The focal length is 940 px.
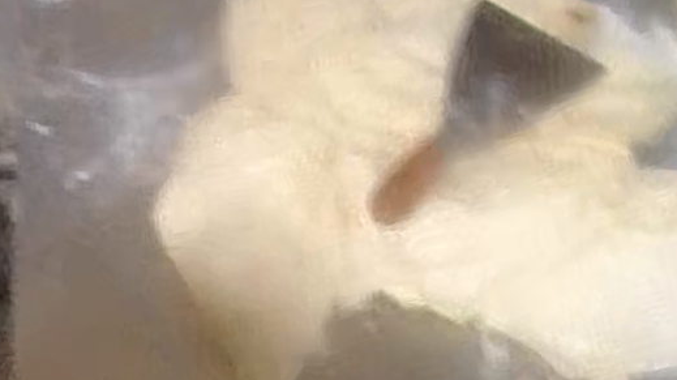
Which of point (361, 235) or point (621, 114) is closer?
point (361, 235)

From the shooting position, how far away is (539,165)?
66.2cm

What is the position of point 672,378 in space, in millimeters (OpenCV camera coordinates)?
(212, 119, 617)

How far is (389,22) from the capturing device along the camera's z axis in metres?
0.720

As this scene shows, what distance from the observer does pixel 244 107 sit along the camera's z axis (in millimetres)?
717

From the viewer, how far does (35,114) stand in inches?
30.36

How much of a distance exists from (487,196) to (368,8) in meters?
0.198

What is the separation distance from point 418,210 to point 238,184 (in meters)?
0.132

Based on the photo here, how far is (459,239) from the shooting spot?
62.5 cm

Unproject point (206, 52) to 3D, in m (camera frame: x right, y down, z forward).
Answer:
(-0.112, -0.117, 0.795)

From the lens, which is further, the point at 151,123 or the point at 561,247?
the point at 151,123

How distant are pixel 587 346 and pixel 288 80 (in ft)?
0.938

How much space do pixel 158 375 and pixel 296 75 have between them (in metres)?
0.246

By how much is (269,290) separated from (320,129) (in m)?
0.123

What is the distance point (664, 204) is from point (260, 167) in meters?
0.273

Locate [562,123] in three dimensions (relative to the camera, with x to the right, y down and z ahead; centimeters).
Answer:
(16.1, -4.8, 68.8)

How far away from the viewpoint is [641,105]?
718 millimetres

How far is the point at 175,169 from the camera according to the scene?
70.6 centimetres

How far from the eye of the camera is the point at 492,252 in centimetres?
62.2

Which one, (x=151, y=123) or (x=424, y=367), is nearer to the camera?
(x=424, y=367)

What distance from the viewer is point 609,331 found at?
61.4 centimetres
